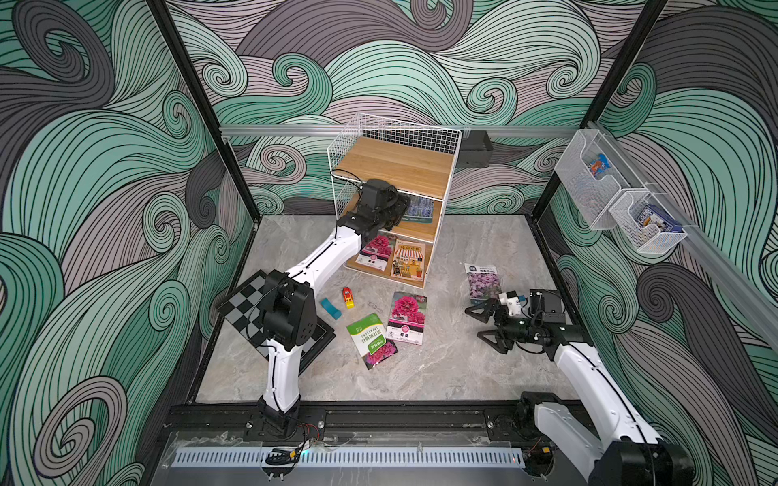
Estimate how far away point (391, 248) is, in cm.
110.8
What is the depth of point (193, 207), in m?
0.88
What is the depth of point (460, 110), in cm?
94.0
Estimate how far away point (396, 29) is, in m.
0.77
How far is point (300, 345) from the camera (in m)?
0.54
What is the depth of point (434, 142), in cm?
81.8
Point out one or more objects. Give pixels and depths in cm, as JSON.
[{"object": "green white seed bag", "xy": [368, 334], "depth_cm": 90.5}, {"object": "teal toy block", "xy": [324, 302], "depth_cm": 96.8}, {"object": "black base rail", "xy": [191, 422], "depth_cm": 76.0}, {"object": "blue packet in bin", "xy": [648, 214], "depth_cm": 68.8}, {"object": "blue red item in bin", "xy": [600, 164], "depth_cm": 84.6}, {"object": "black box on rail", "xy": [477, 149], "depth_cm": 97.3}]
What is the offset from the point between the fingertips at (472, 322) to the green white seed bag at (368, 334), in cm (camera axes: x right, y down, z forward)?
-28.7, 6.4, 10.1
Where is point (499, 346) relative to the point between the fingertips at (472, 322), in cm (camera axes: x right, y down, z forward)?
5.1, 4.5, -5.8
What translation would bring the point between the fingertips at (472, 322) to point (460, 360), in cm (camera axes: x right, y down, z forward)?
-1.7, 12.7, 5.6
